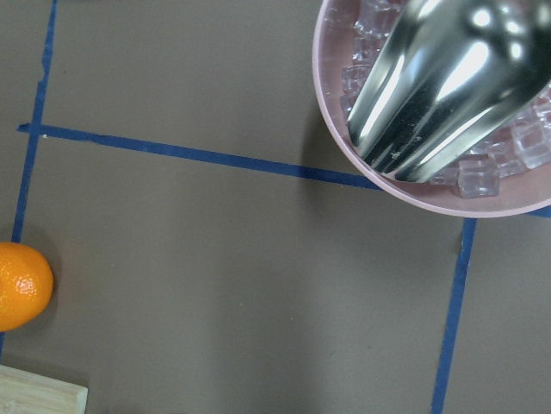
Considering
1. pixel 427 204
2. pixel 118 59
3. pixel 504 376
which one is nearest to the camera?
pixel 427 204

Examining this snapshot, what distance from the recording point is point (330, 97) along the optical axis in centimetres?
27.8

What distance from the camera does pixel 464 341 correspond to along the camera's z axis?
33.6 cm

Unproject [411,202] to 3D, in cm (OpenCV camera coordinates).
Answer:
(8.4, -0.2, 25.0)

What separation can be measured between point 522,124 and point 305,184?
169 mm

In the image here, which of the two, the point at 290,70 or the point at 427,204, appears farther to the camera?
the point at 290,70

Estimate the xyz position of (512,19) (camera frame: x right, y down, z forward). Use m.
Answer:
(0.150, -0.118, 0.251)

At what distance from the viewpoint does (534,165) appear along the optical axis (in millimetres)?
282

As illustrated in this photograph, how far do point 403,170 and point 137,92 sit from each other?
248 mm

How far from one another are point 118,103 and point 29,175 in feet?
0.365

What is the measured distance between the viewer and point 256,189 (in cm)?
35.6

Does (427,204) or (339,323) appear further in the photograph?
(339,323)

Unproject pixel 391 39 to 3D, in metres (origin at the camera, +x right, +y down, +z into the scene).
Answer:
(0.076, -0.111, 0.265)

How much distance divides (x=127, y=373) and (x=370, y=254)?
24.8 cm

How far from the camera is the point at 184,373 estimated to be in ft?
1.190

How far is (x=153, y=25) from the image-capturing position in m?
0.367

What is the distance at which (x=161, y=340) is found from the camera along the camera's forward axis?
0.365 m

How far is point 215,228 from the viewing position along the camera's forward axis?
36.0 centimetres

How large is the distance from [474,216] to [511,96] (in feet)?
0.266

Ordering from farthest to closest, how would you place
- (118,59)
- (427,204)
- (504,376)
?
(118,59) → (504,376) → (427,204)

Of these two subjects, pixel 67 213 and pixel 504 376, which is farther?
pixel 67 213

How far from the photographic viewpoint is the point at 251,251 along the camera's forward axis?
1.169 feet

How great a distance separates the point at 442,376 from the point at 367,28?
29.1cm
